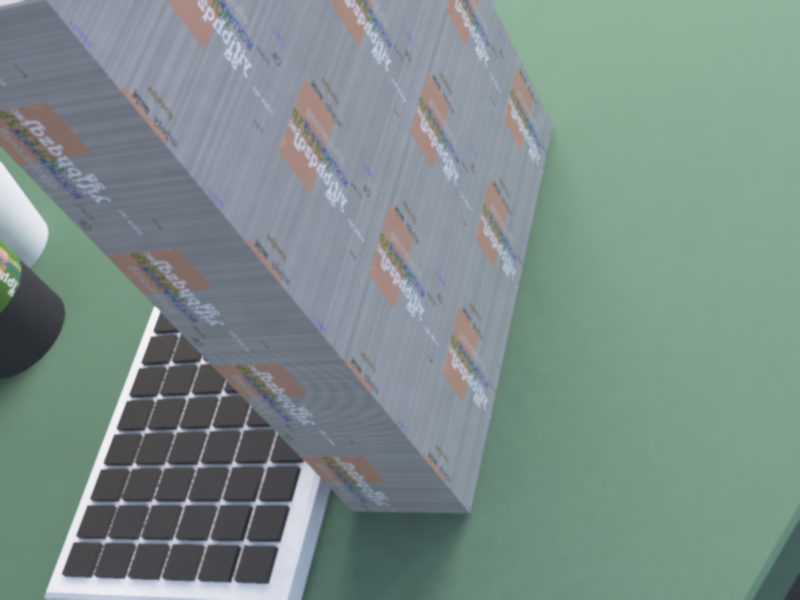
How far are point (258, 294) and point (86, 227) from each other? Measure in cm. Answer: 6
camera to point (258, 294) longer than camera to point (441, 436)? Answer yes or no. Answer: No
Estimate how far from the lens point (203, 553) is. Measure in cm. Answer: 56
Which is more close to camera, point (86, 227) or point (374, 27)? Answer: point (86, 227)
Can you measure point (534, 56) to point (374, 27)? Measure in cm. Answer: 22
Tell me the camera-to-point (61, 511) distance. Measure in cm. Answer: 63
